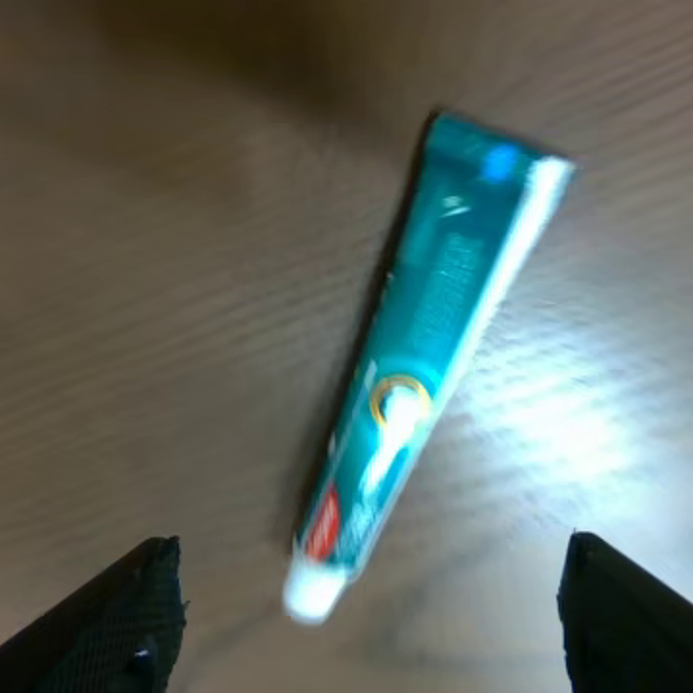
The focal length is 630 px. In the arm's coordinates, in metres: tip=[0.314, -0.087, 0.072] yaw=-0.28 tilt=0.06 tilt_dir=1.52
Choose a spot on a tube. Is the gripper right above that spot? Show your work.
Tube: pixel (491, 183)
Spot straight below the gripper: (356, 383)
Error right in the image ~ 0.029 m
Error up in the image ~ 0.049 m
Image right, in the arm's axes = (cos(yaw), sin(yaw)) = (cos(-0.28), sin(-0.28)) = (0.961, -0.276)
Image up, in the arm's axes = (-sin(yaw), cos(yaw)) = (0.276, 0.961)
Move = error right * image right + error up * image up = 0.029 * (0.961, -0.276) + 0.049 * (0.276, 0.961) = (0.041, 0.039) m
Target = tip + move = (0.314, -0.087) + (0.041, 0.039) = (0.355, -0.048) m
Distance to move = sqrt(0.041**2 + 0.039**2) = 0.057 m
Lined up (within 0.02 m)? 0.057 >= 0.02, so no
